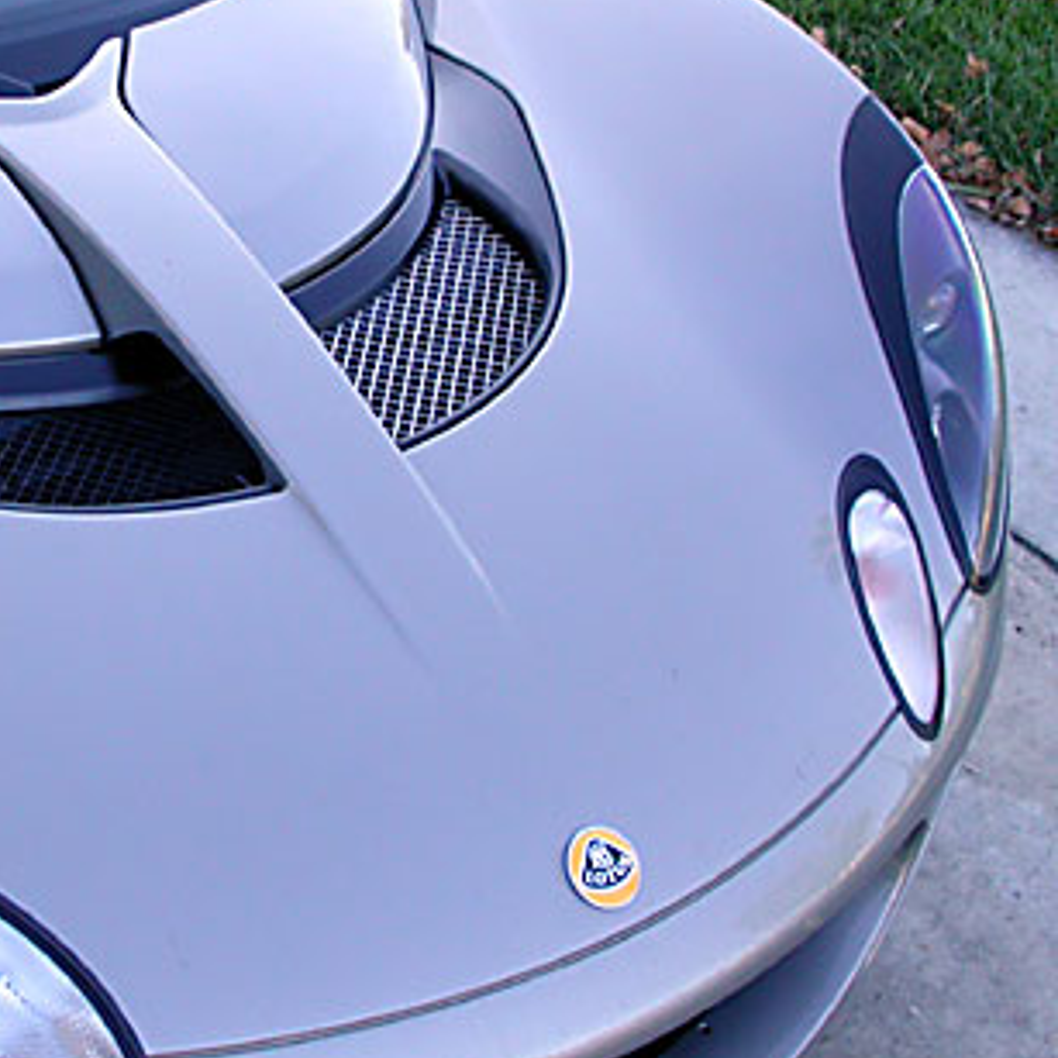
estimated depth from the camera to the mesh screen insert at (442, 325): 232.3 cm.
